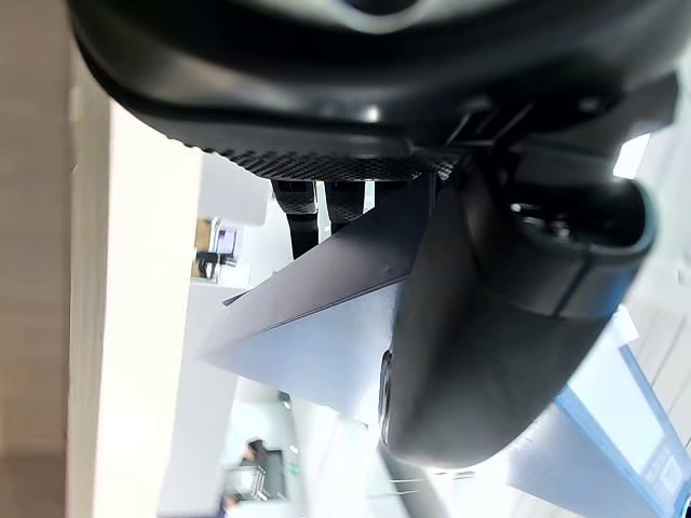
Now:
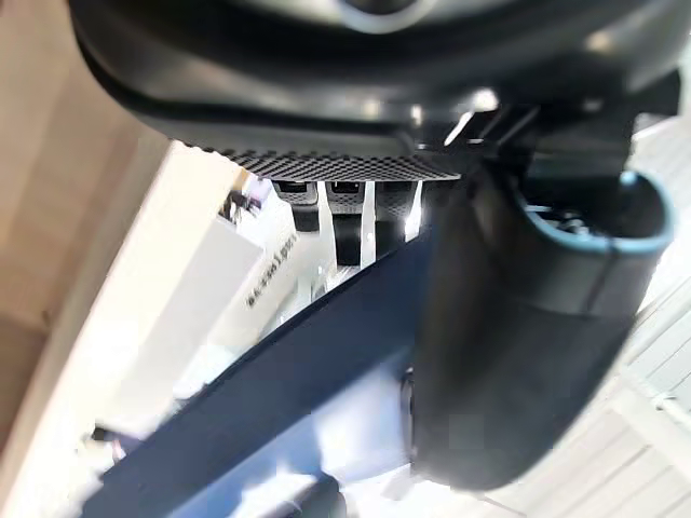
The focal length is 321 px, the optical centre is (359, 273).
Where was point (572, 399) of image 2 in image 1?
on the gripper
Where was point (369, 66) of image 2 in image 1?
on the gripper
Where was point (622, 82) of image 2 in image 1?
on the gripper
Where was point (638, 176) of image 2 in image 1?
on the gripper
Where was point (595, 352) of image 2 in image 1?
on the gripper
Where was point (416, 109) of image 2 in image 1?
moved
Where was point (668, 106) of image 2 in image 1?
on the gripper
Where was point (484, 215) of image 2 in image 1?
on the gripper
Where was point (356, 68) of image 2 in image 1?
on the gripper
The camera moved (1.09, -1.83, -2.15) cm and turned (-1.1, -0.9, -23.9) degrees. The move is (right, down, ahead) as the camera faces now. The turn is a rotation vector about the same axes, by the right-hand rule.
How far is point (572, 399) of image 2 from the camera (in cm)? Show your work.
Match in image 1: it moves with the camera, so can't triangulate
Depth by eye ≈ 5.4 cm
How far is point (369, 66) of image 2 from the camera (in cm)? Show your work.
Match in image 1: it moves with the camera, so can't triangulate
Depth by eye ≈ 4.2 cm
